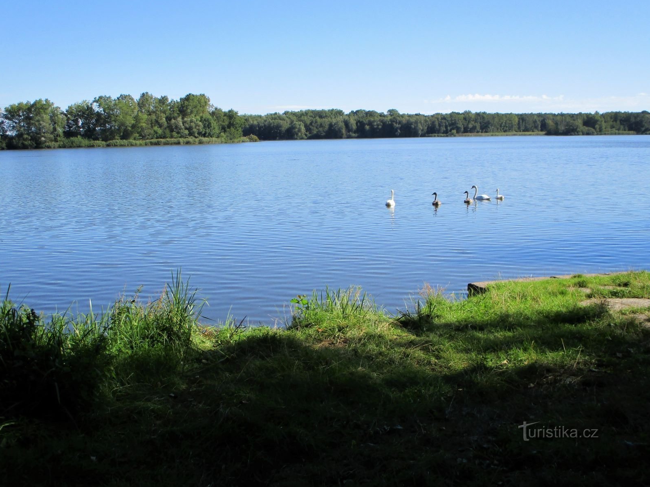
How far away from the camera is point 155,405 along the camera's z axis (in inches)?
159

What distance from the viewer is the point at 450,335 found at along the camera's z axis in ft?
18.4

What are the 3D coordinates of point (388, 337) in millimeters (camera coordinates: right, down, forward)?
(606, 904, 5560)

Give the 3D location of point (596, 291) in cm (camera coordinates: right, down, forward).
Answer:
(326, 58, 696)

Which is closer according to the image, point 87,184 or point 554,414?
point 554,414

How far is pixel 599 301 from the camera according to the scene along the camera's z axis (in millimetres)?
6452

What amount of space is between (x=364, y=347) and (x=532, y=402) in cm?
165

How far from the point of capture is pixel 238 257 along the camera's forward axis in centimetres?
1272

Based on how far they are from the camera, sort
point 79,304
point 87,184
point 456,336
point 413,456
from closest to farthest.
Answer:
1. point 413,456
2. point 456,336
3. point 79,304
4. point 87,184

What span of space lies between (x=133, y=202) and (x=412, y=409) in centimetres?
2074

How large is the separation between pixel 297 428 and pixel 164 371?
1.54m

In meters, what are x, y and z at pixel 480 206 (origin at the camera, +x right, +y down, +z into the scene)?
(5.75, -1.37, 21.47)

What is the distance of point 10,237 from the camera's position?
15776 mm

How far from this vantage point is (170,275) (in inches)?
444

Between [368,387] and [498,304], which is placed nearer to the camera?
[368,387]

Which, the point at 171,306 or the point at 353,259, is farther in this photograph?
the point at 353,259

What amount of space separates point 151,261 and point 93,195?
1525cm

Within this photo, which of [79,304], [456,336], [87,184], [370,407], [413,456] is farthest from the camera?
[87,184]

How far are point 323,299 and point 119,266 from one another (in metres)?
5.24

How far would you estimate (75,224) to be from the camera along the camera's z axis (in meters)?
17.7

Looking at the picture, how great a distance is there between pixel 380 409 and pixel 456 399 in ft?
1.90

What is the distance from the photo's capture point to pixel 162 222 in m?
17.8

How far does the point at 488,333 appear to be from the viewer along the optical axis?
5.55 meters
